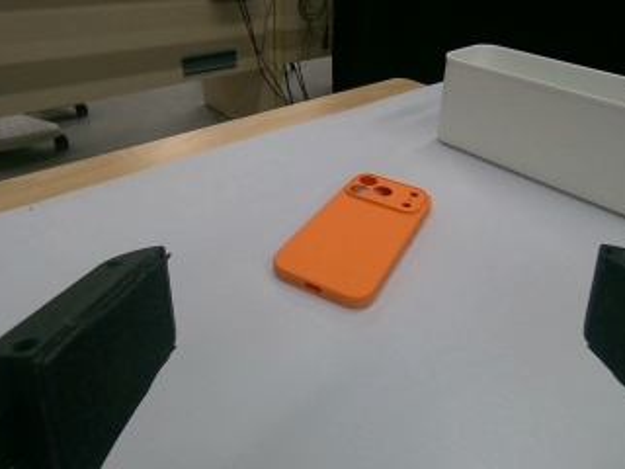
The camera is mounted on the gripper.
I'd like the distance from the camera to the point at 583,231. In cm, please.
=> 35.0
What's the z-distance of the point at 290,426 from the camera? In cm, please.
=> 21.0
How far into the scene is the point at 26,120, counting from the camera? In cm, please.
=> 168.5
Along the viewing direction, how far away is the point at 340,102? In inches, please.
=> 24.2
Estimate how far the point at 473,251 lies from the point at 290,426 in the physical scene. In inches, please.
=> 7.8
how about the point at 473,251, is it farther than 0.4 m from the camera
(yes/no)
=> no
